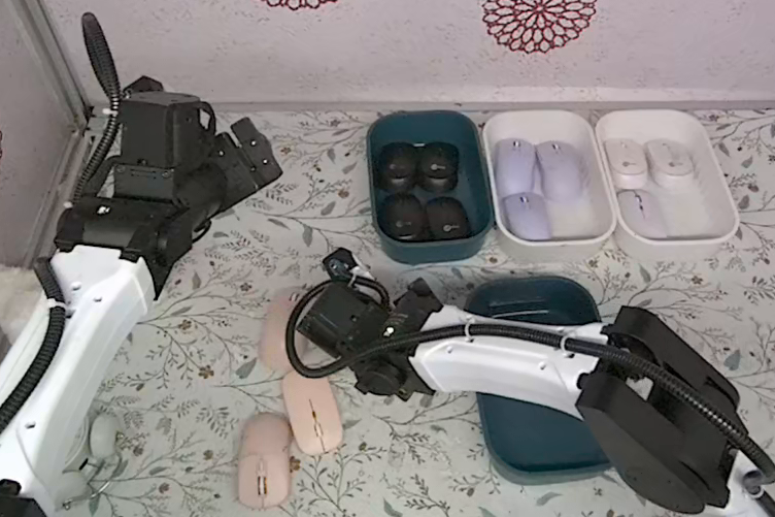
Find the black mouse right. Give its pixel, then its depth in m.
(393, 163), 1.130 m
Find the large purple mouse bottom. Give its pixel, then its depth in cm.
(564, 167), 112.1 cm
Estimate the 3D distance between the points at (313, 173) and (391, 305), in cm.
35.6
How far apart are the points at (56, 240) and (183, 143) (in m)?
0.127
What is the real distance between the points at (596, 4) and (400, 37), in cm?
29.8
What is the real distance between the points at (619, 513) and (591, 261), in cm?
33.3
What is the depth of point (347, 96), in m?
1.276
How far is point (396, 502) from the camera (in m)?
0.852
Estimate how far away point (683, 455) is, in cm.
53.5
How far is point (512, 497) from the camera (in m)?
0.854
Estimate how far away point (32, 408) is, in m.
0.455
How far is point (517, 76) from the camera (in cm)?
125.0
